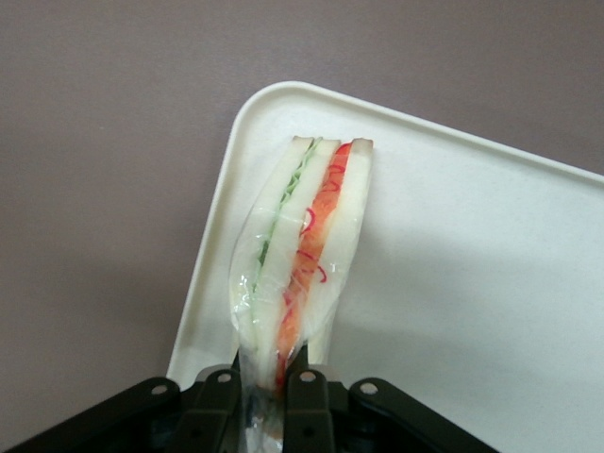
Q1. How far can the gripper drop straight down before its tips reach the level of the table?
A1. 6.5 centimetres

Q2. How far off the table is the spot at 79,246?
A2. 0.0 centimetres

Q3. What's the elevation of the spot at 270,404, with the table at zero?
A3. 10.2 centimetres

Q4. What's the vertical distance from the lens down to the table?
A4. 21.7 centimetres

